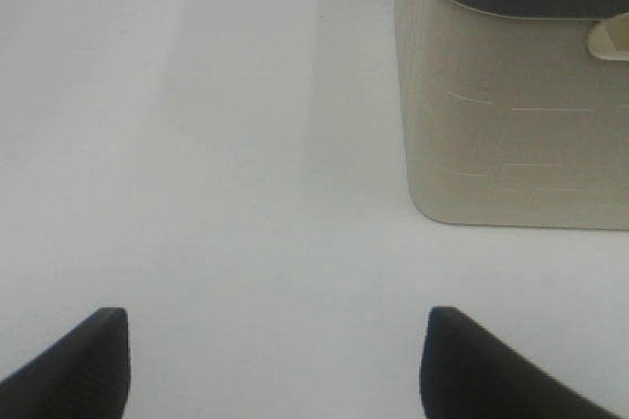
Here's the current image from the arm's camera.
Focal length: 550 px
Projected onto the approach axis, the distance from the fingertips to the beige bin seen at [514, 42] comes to 198 millimetres.
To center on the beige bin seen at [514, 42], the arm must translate right.
